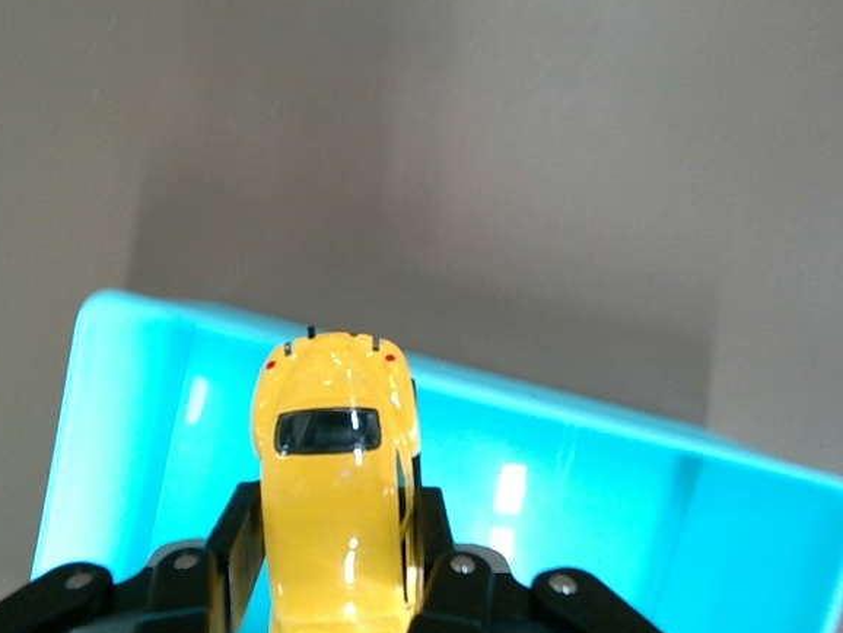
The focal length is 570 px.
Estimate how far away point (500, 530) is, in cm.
32.8
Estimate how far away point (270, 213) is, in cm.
32.3
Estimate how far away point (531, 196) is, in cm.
31.0
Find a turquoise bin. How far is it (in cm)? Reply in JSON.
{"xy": [718, 537], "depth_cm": 28.7}
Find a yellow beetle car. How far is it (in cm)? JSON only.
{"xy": [336, 419], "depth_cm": 14.5}
